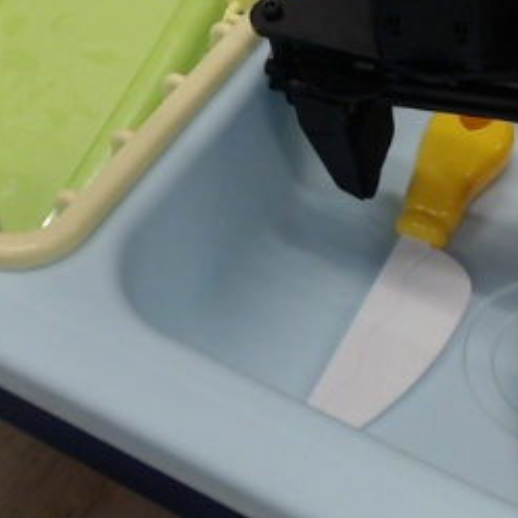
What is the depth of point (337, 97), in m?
0.333
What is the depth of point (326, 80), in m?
0.333
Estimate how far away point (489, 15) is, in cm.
28.9
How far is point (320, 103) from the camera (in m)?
0.333
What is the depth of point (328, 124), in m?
0.340
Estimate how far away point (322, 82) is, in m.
0.333
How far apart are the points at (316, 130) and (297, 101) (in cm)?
1.3
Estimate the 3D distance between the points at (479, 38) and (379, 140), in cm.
8.2
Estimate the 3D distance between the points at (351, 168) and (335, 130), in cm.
1.9
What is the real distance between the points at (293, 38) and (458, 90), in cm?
4.4
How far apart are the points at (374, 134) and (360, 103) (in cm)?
2.2
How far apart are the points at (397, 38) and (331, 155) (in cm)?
5.7
